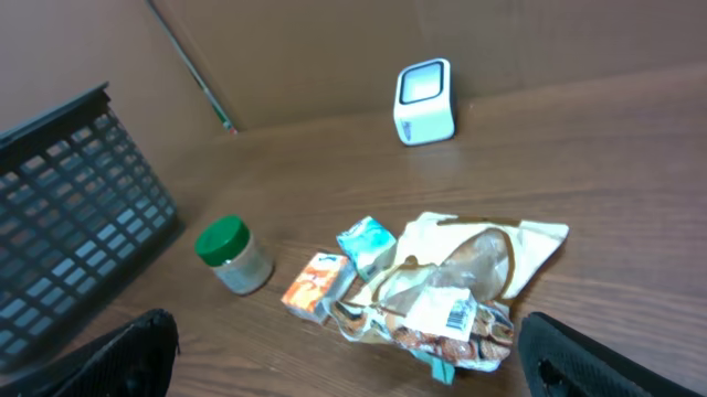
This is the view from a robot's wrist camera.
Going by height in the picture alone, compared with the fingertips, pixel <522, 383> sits lower.
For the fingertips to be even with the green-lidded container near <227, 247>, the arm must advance 28.4 cm.
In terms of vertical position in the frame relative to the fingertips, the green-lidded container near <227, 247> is further up.
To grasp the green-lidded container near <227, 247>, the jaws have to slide left.
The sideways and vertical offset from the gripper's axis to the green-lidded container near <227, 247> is 14.7 cm left and 15.7 cm down.
